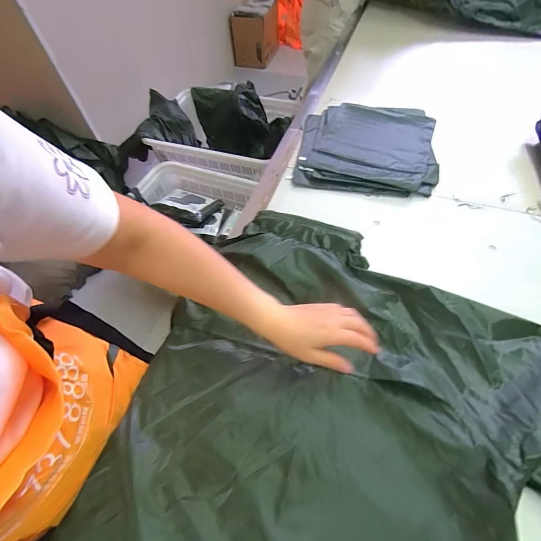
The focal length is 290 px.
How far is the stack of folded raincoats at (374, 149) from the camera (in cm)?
74.8
